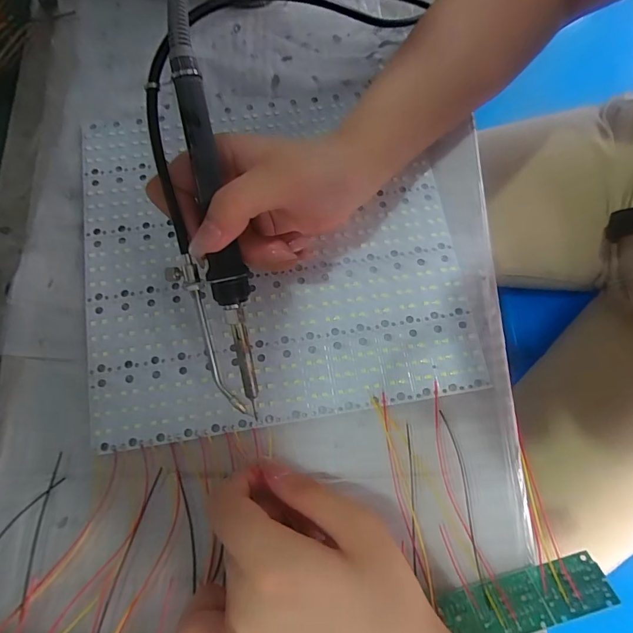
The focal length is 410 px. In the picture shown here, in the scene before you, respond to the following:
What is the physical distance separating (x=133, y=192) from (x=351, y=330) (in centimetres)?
17.6

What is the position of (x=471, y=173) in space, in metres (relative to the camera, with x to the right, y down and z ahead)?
(0.114, -0.105, 0.302)

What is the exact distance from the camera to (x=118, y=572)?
22.5cm

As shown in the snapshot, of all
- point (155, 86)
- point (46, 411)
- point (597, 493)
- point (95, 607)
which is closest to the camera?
point (155, 86)

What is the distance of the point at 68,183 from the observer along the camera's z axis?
28.0 centimetres

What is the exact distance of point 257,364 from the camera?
25.3cm

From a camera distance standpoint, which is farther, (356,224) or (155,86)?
(356,224)

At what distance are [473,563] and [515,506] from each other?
40 millimetres

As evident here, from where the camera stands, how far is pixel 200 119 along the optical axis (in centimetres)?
19.7

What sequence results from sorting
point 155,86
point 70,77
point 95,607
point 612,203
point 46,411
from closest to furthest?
point 155,86 → point 95,607 → point 46,411 → point 70,77 → point 612,203

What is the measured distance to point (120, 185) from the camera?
28.1 cm

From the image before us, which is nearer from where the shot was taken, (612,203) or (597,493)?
(597,493)

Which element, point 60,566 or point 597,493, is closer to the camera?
point 60,566

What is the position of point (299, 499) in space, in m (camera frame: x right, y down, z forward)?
(-0.008, 0.092, 0.206)

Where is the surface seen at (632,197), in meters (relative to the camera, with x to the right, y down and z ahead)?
(0.321, -0.121, 0.417)

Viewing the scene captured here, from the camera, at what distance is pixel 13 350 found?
0.251 metres

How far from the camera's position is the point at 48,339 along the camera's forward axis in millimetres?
254

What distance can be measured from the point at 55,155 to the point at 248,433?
23.6cm

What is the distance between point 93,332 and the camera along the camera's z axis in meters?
0.254

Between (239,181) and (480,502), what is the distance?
22.0cm

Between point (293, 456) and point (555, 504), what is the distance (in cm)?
28.1

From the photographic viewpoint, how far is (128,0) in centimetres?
31.5

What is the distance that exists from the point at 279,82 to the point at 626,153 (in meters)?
0.358
